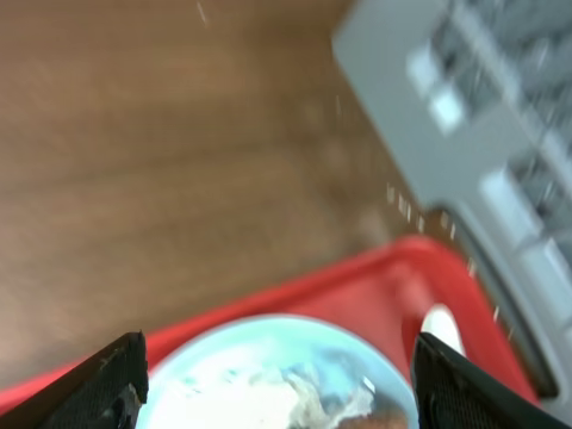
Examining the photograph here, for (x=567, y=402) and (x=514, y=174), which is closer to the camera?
(x=514, y=174)

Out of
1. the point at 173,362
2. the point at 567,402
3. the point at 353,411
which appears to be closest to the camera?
the point at 173,362

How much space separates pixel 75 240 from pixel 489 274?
0.862 ft

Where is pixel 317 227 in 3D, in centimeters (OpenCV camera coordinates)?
(2.1, 0.9, 26.4)

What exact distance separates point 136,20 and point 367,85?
0.576 feet

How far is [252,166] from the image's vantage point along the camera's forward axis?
0.27 meters

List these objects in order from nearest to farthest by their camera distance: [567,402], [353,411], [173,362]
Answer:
[173,362]
[353,411]
[567,402]

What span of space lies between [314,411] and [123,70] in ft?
0.81

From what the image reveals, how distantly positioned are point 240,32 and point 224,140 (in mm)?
97

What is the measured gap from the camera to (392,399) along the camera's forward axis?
226 mm

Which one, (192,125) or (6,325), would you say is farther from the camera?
(192,125)

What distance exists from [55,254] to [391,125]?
23.7 centimetres

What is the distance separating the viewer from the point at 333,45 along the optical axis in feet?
1.03

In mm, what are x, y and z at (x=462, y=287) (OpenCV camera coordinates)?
(123, 51, 269)

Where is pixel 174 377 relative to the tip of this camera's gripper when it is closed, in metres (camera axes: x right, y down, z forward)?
(-0.055, 0.049, 0.101)

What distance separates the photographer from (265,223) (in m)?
0.25

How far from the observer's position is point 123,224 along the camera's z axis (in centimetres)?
22.7

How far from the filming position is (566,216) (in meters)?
0.21

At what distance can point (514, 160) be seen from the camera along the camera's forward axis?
222mm

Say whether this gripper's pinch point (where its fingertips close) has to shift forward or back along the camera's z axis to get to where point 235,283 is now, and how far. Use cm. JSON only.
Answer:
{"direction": "forward", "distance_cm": 14.0}

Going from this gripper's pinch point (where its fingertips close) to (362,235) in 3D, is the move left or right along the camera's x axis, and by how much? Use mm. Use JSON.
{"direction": "right", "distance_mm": 56}

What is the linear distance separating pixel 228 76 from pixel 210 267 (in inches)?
5.59

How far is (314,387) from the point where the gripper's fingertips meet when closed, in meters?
0.14

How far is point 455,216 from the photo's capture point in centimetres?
27.0

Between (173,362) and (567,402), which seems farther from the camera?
(567,402)

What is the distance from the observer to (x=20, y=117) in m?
0.23

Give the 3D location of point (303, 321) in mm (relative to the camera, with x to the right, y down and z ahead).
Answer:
(10, 61, 221)
